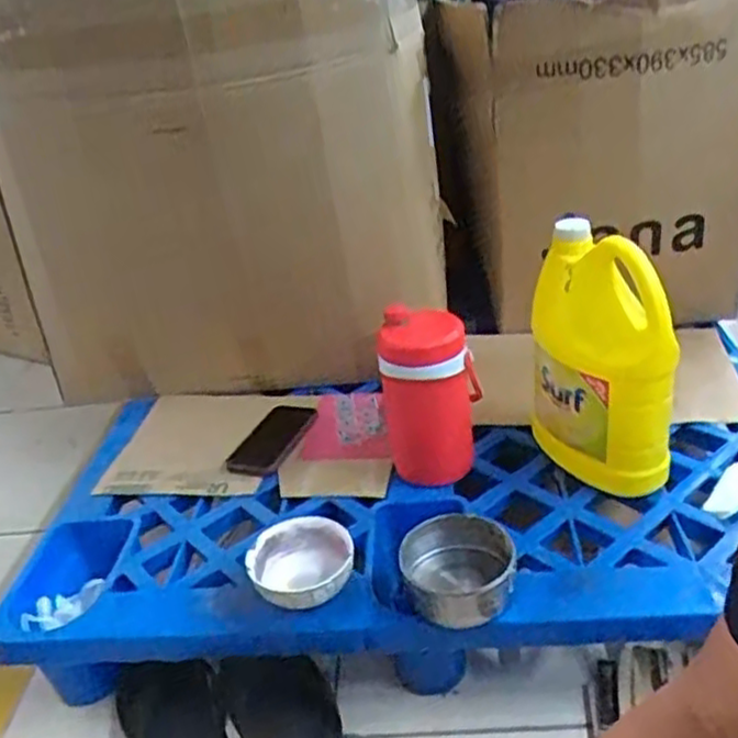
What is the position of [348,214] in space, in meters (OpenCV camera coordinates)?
(-0.030, -0.231, 1.179)

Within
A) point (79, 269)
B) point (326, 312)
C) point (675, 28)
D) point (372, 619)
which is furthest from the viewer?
point (326, 312)

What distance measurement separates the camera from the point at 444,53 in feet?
4.453

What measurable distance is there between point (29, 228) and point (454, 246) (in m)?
0.644

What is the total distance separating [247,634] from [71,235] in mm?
595

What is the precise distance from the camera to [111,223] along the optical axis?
1096 mm

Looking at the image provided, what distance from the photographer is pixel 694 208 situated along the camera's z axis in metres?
1.186

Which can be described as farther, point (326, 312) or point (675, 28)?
point (326, 312)

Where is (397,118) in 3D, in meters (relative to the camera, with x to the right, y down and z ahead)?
(0.039, -0.350, 1.095)

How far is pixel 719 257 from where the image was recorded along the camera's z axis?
1227mm

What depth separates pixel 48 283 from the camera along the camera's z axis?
3.817ft

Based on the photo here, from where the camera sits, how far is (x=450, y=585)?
88.5cm

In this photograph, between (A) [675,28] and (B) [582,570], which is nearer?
(B) [582,570]

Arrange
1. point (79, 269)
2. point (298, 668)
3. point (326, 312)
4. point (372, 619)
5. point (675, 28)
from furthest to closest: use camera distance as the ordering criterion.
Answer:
1. point (326, 312)
2. point (79, 269)
3. point (675, 28)
4. point (298, 668)
5. point (372, 619)

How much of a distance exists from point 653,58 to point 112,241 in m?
0.792

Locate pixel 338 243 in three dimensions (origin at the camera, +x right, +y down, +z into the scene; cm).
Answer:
(-4.6, -19.2, 120.1)

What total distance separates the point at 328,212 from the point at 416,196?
149 mm

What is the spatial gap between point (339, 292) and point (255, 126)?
15.54 inches

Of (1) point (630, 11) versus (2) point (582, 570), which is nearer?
(2) point (582, 570)

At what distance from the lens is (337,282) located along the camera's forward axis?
4.178 ft

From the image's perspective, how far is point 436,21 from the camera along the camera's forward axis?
1.346 m

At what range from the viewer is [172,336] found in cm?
135.3

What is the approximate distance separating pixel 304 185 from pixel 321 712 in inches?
26.63
